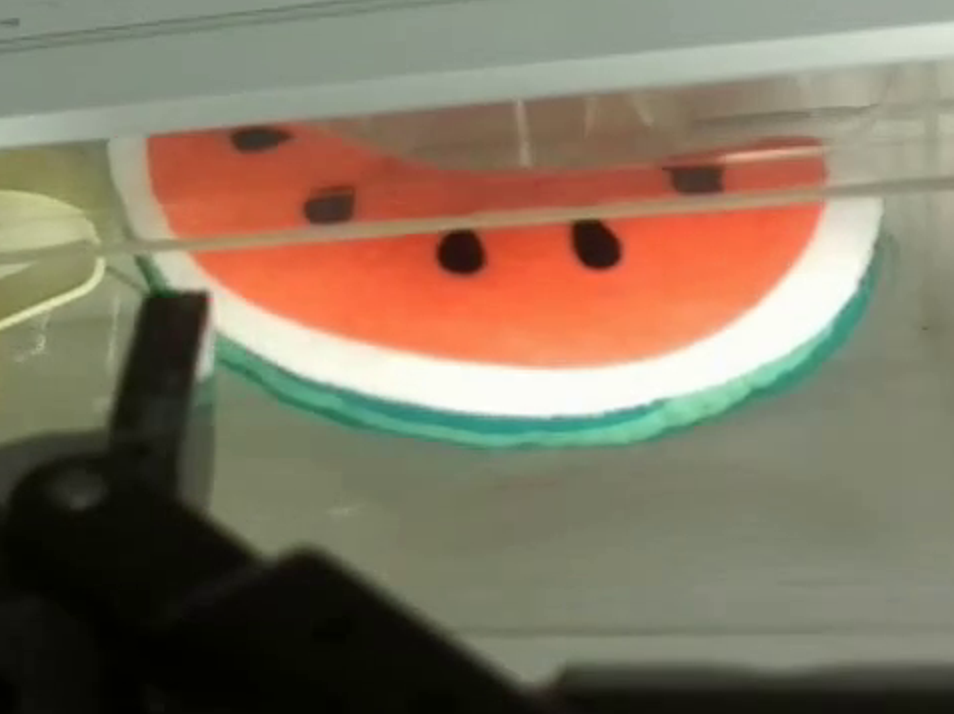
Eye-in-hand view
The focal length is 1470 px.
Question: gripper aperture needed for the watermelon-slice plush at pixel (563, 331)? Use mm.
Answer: 48 millimeters

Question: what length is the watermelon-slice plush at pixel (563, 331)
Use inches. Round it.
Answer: 5 inches

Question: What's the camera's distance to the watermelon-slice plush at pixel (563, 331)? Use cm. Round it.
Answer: 24 centimeters

